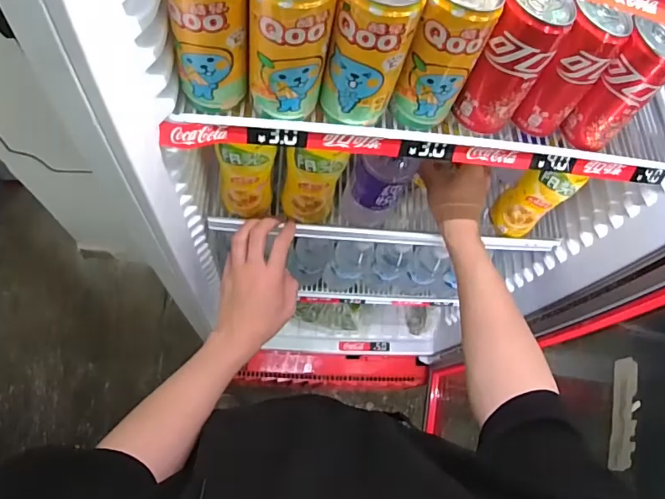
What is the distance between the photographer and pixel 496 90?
39.3 centimetres

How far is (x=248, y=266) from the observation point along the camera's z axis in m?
0.59

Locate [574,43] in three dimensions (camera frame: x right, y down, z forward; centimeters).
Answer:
(18.4, -14.5, 33.2)

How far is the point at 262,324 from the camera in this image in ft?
1.92

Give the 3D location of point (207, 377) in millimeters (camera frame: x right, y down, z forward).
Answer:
(-129, 137, 525)

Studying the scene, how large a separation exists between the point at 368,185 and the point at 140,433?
35.2 cm

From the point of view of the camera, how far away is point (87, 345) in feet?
4.83

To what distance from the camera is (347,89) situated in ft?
1.19

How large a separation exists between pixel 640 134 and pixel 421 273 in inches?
19.80

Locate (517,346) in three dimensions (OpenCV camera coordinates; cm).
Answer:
(19.1, 10.2, 50.4)

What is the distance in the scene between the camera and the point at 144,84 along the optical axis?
0.32 meters

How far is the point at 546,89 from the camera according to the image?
0.39 meters

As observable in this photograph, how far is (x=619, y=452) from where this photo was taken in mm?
534

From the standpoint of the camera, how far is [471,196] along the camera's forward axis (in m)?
0.61
